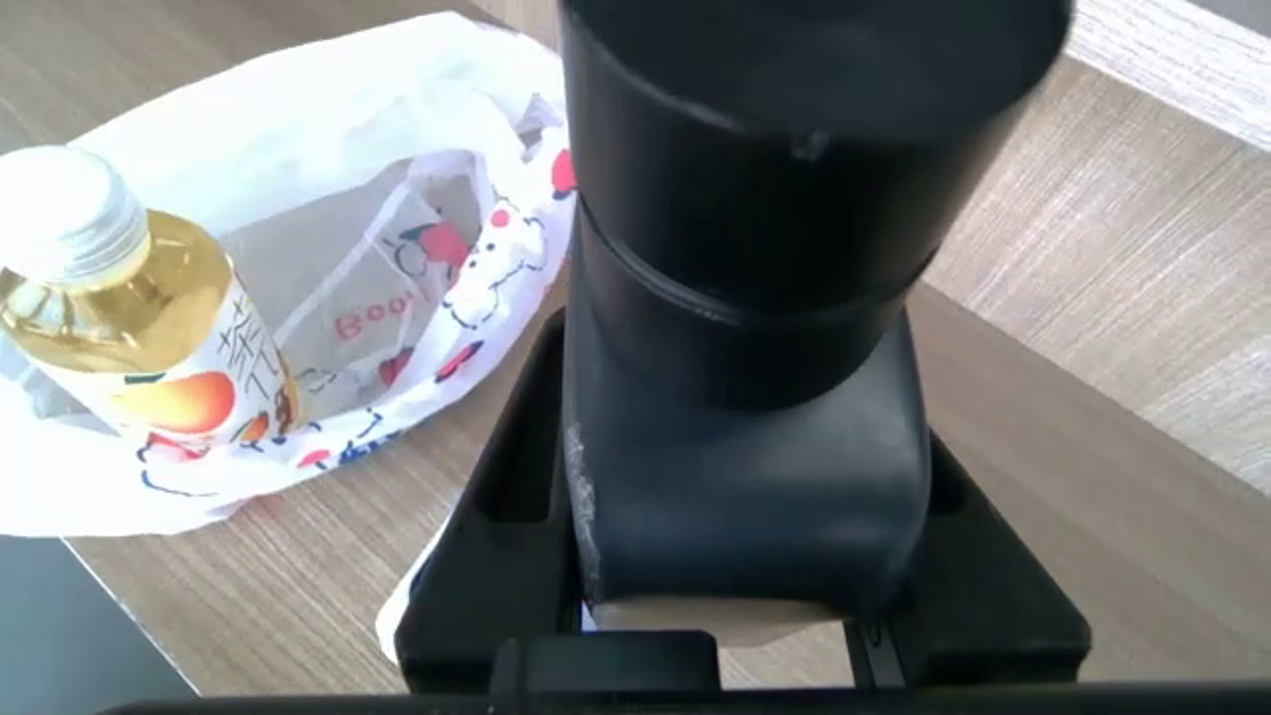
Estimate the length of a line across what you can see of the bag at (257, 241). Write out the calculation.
Physical size ~ 19.9 cm
Endpoints: (196, 84), (345, 463)
Size in pixels = sqrt((345 - 196)**2 + (463 - 84)**2) = 407 px
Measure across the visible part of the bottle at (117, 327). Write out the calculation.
Physical size ~ 7.4 cm
Endpoints: (67, 391), (198, 226)
Size in pixels = sqrt((198 - 67)**2 + (391 - 226)**2) = 211 px
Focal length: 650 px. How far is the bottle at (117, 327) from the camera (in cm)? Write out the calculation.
Distance = focal length * physical size / size in pixels = 650 * 7.4 / 211 = 22.8 cm
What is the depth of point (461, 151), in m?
0.43
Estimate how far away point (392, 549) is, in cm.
32.7
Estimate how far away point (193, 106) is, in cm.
31.4
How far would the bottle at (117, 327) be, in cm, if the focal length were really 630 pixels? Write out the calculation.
Distance = focal length * physical size / size in pixels = 630 * 7.4 / 211 = 22.1 cm
